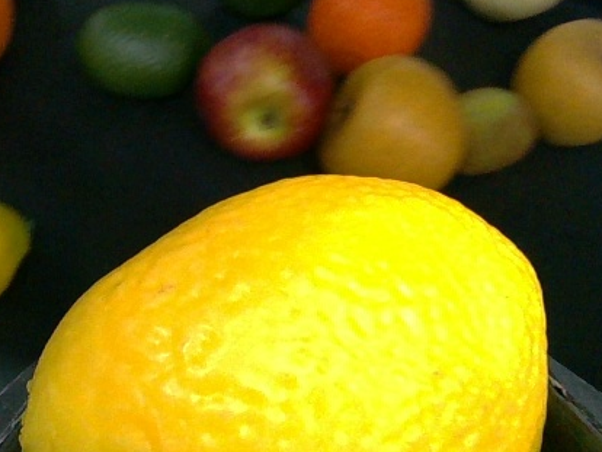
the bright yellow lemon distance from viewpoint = 6.2 cm
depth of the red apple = 31.9 cm
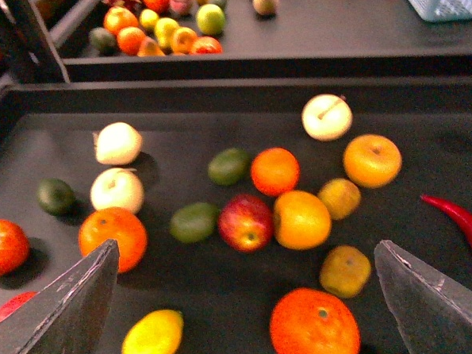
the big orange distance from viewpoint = 33.2 cm
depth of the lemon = 37.6 cm
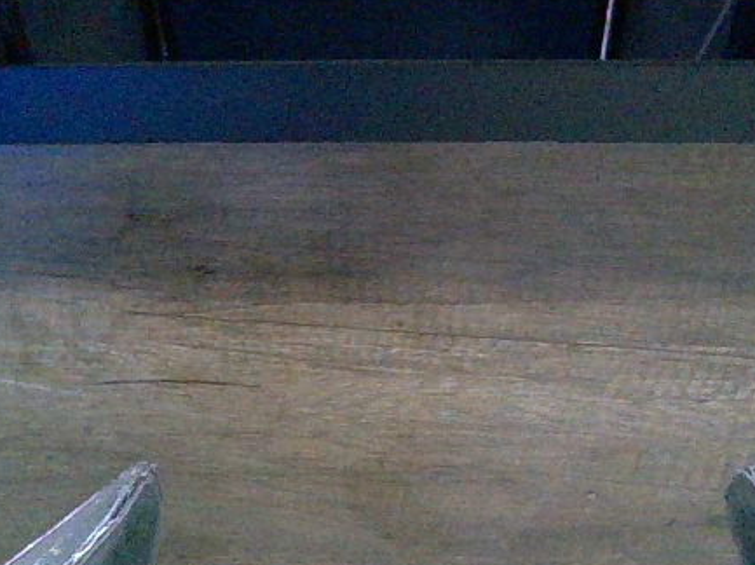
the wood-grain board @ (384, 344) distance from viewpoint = 28.8 cm
